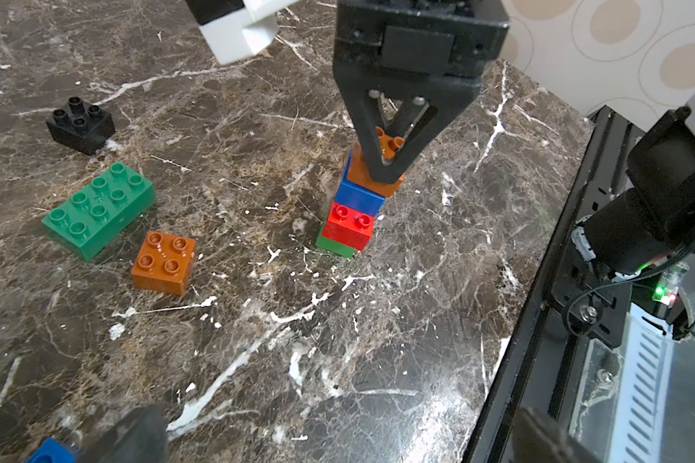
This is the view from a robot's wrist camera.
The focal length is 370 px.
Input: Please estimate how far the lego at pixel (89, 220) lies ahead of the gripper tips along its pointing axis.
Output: About 6.2 inches.
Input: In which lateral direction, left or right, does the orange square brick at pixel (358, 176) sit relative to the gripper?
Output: Right.
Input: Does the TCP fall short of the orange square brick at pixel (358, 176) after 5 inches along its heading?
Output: Yes.
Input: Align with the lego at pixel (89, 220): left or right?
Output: Left.
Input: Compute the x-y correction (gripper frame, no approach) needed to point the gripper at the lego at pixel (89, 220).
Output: Left by 6.4 inches / down by 0.9 inches.
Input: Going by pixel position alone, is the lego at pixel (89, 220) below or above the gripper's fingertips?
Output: Above.
